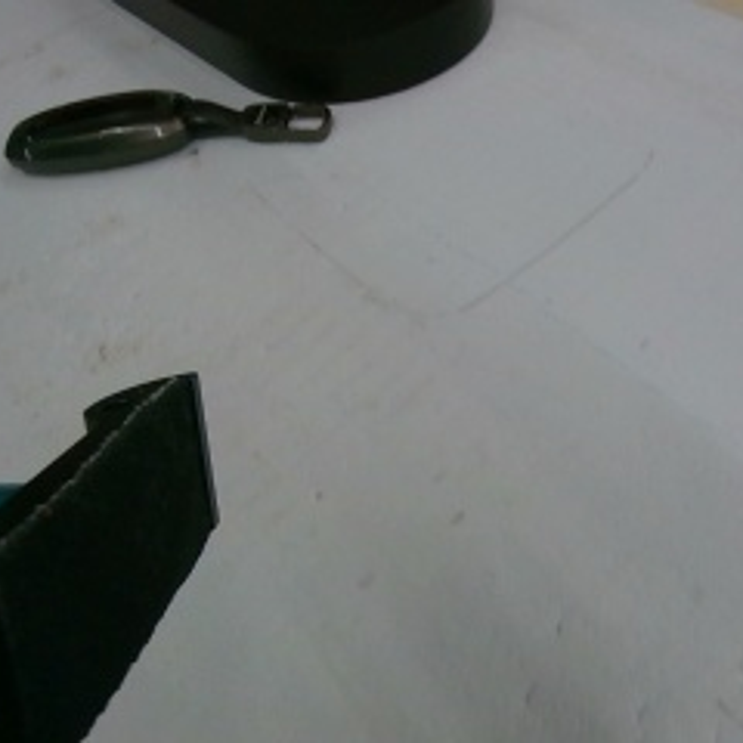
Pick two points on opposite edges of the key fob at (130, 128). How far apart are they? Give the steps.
Real size ≈ 13.8 cm
Endpoints: (6, 145), (303, 105)
Size in the image = √((303 - 6)² + (145 - 105)²) = 300 px
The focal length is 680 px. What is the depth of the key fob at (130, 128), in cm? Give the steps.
Distance from the camera = focal length × real size / size in the image = 680 × 13.8 / 300 = 31.3 cm
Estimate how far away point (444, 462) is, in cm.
21.2
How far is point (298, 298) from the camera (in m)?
0.255
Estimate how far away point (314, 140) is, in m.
0.308
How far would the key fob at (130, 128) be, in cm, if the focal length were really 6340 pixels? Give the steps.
Distance from the camera = focal length × real size / size in the image = 6340 × 13.8 / 300 = 291.6 cm
